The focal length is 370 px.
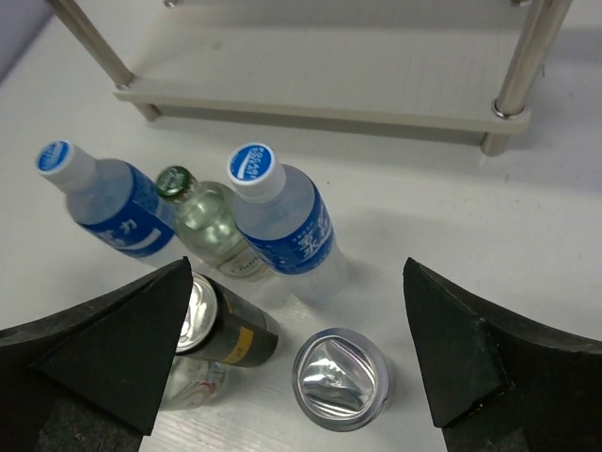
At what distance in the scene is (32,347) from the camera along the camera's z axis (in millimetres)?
67

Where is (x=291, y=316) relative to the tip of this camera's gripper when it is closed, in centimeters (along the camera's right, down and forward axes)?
(-1.3, 7.6, 22.8)

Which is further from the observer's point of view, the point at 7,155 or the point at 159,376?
the point at 7,155

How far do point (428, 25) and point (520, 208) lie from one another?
23.0 centimetres

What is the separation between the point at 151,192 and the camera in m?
0.30

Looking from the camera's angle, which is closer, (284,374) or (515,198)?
(284,374)

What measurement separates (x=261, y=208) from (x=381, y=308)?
0.635 feet

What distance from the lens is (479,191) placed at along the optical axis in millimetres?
393

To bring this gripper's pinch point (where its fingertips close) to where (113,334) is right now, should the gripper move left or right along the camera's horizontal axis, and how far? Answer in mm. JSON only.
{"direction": "left", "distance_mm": 44}

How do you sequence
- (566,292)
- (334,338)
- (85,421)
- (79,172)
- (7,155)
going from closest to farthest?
(85,421) < (334,338) < (79,172) < (566,292) < (7,155)

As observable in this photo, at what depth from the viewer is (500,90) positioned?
0.34 metres

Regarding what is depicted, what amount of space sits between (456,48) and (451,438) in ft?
1.34

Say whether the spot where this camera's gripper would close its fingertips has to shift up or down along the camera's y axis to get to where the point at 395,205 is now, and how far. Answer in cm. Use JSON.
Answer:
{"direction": "up", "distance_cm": 3.9}

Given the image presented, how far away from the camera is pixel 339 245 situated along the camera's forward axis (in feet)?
1.31

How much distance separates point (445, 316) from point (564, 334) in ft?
0.09

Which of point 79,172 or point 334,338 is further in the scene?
point 79,172

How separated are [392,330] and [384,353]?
0.92 inches

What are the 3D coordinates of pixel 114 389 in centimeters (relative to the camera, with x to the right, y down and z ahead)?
(-4.9, 4.2, 9.3)

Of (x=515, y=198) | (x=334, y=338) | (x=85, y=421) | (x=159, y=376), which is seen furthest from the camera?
(x=515, y=198)

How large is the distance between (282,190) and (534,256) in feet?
0.90

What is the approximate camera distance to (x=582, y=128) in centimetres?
40.0

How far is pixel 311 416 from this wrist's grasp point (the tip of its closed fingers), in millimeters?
106

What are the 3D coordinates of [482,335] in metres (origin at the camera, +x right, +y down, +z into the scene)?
(0.037, 0.024, 0.079)

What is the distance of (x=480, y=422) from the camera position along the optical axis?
0.262ft

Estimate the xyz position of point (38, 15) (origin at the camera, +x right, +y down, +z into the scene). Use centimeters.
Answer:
(-51.8, -39.9, 70.1)

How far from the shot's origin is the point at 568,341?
6.9 cm

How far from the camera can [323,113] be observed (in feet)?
1.33
